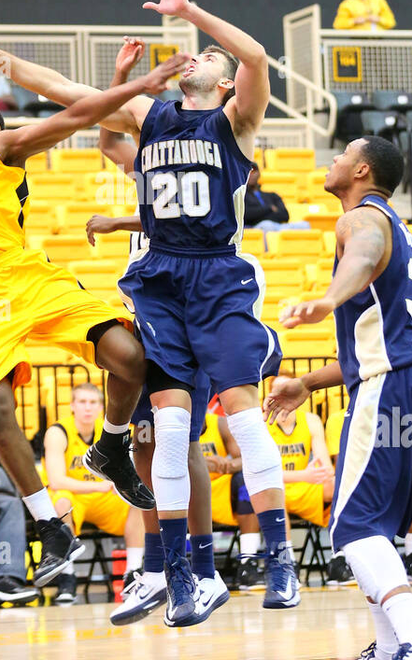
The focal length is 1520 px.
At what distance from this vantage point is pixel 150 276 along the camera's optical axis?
6291 mm

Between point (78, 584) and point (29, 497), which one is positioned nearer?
point (29, 497)

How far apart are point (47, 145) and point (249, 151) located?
0.86 metres

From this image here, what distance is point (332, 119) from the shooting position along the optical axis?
1853cm

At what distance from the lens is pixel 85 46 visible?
18.4 metres

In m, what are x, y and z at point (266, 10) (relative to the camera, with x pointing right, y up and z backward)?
(0.89, 4.68, -22.00)

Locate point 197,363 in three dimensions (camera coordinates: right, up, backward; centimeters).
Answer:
(-4, -14, -634)

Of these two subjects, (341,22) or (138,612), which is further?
(341,22)

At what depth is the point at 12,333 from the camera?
6553mm

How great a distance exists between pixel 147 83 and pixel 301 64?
1473 cm

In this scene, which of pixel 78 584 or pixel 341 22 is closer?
pixel 78 584

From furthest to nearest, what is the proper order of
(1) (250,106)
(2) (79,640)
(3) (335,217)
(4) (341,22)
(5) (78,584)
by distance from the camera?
(4) (341,22), (3) (335,217), (5) (78,584), (2) (79,640), (1) (250,106)

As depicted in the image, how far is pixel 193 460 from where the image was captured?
664 cm

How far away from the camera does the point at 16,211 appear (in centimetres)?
669

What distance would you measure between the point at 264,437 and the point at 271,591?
0.61 meters

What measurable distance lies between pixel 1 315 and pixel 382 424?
209 cm

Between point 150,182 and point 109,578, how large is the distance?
526 cm

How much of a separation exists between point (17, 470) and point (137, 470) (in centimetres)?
53

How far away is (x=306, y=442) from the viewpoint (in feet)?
37.0

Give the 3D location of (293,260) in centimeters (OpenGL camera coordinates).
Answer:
(81, 64, -1408)

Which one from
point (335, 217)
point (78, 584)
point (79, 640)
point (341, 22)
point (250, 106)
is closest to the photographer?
point (250, 106)

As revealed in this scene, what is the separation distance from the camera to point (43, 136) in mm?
6302

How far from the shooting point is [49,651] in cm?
729
